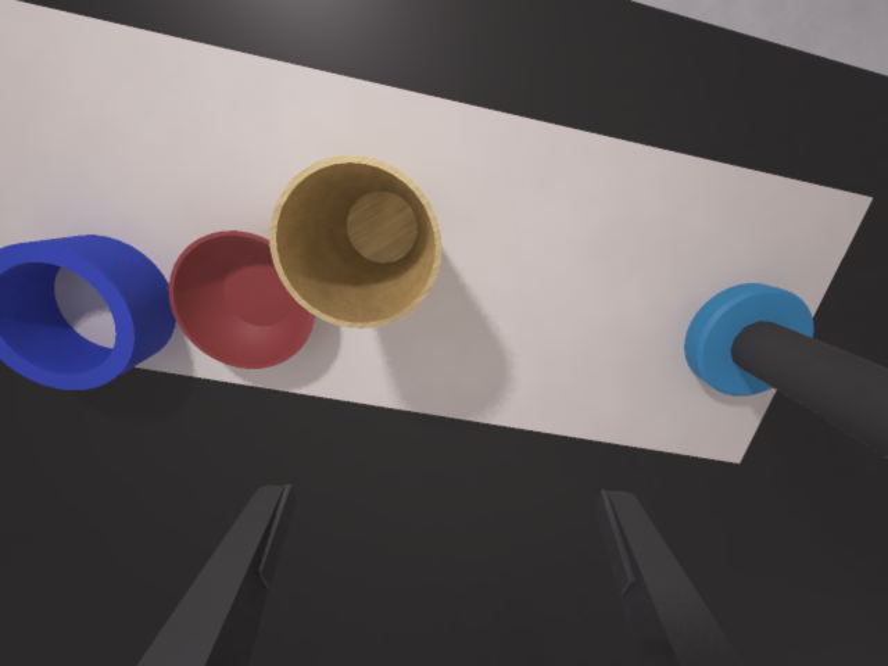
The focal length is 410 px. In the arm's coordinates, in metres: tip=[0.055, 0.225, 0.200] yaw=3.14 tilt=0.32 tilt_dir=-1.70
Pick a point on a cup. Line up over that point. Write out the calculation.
Cup: pixel (355, 242)
Where the gripper would land: (436, 298)
Gap right in the image ≈ -0.058 m
Gap up in the image ≈ 0.043 m
Image right, in the arm's axes = (cos(yaw), sin(yaw)) = (cos(3.14), sin(3.14)) = (-1.000, 0.002)
Image up, in the arm's axes = (-sin(yaw), cos(yaw)) = (-0.002, -1.000)
Move = gap right × image right + gap up × image up = -0.058 × (-1.000, 0.002) + 0.043 × (-0.002, -1.000) = (0.058, -0.043) m
Goal = tip + move = (0.055, 0.225) + (0.058, -0.043) = (0.113, 0.182) m
Distance to move = √(0.058² + (-0.043)²) = 0.072 m
Already lined up (within 0.02 m)? 0.072 ≥ 0.02, so no
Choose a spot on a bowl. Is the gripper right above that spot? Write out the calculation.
Bowl: pixel (236, 301)
Where the gripper would land: (436, 298)
Gap right in the image ≈ -0.150 m
Gap up in the image ≈ -0.001 m
Image right, in the arm's axes = (cos(yaw), sin(yaw)) = (cos(3.14), sin(3.14)) = (-1.000, 0.002)
Image up, in the arm's axes = (-sin(yaw), cos(yaw)) = (-0.002, -1.000)
Move = gap right × image right + gap up × image up = -0.150 × (-1.000, 0.002) + (-0.001) × (-0.002, -1.000) = (0.150, 0.001) m
Goal = tip + move = (0.055, 0.225) + (0.150, 0.001) = (0.205, 0.226) m
Distance to move = √(0.150² + 0.001²) = 0.150 m
Lined up (within 0.02 m)? 0.150 ≥ 0.02, so no
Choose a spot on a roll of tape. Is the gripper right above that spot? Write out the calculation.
Roll of tape: pixel (49, 333)
Where the gripper would land: (436, 298)
Gap right in the image ≈ -0.280 m
Gap up in the image ≈ -0.021 m
Image right, in the arm's axes = (cos(yaw), sin(yaw)) = (cos(3.14), sin(3.14)) = (-1.000, 0.002)
Image up, in the arm's axes = (-sin(yaw), cos(yaw)) = (-0.002, -1.000)
Move = gap right × image right + gap up × image up = -0.280 × (-1.000, 0.002) + (-0.021) × (-0.002, -1.000) = (0.280, 0.020) m
Goal = tip + move = (0.055, 0.225) + (0.280, 0.020) = (0.335, 0.245) m
Distance to move = √(0.280² + 0.020²) = 0.281 m
Lined up (within 0.02 m)? 0.281 ≥ 0.02, so no
